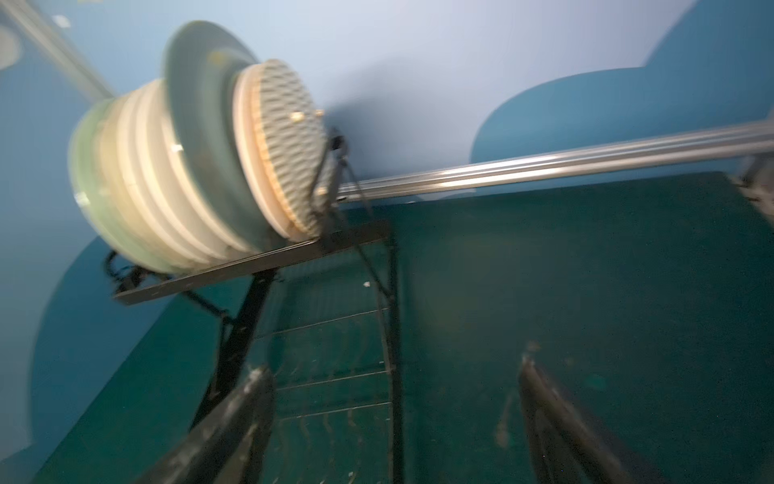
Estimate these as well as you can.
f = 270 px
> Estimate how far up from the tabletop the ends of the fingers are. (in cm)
29.6 cm
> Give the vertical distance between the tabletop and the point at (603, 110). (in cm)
12.4 cm
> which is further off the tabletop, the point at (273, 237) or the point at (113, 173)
the point at (113, 173)
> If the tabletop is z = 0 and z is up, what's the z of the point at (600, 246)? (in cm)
0.0 cm
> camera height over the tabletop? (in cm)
39.1 cm
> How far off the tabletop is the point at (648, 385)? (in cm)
0.0 cm
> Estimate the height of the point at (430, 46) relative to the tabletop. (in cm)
27.8 cm
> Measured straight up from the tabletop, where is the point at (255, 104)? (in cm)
35.0 cm
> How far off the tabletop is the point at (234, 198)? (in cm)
30.1 cm
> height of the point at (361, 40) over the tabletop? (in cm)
31.8 cm
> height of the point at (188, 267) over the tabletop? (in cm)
25.2 cm
